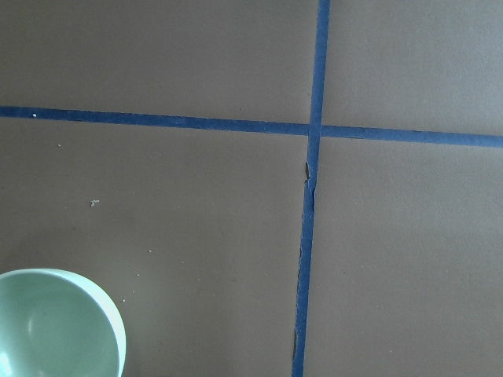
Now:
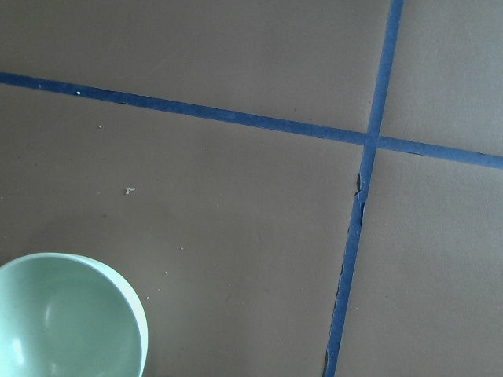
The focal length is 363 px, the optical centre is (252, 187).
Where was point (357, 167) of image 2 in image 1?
[304, 157]
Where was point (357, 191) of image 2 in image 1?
[307, 178]
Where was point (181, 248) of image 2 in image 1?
[149, 250]
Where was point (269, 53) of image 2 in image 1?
[211, 58]
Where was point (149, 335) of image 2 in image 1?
[128, 335]
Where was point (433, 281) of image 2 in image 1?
[385, 254]
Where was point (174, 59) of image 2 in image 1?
[121, 73]
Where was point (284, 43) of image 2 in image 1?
[224, 47]
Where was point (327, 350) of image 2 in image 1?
[295, 329]
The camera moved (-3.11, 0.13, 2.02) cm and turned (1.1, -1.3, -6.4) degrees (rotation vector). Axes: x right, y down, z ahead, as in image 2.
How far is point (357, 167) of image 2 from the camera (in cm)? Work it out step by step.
Same point in image 1: (304, 157)
Lens distortion: small
Without the rotation = (304, 157) rotated by (-1.1, 1.3, 6.4) degrees = (315, 170)
Parallax in x = 315 - 357 = -42 px
Pixels from centre = 315 - 252 = 63 px
Depth = (focal length × move right - pixels from centre × move ahead) / parallax = (363 × (-3.11) - 63 × 2.02) / (-42) = (-1128.93 - 127.26) / (-42) = -1256.19 / (-42) = 29.9 cm
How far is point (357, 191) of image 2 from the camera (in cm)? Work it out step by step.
Same point in image 1: (307, 178)
Lens distortion: small
Without the rotation = (307, 178) rotated by (-1.1, 1.3, 6.4) degrees = (316, 192)
Parallax in x = 316 - 357 = -41 px
Pixels from centre = 316 - 252 = 64 px
Depth = (focal length × move right - pixels from centre × move ahead) / parallax = (363 × (-3.11) - 64 × 2.02) / (-41) = (-1128.93 - 129.28) / (-41) = -1258.21 / (-41) = 30.7 cm
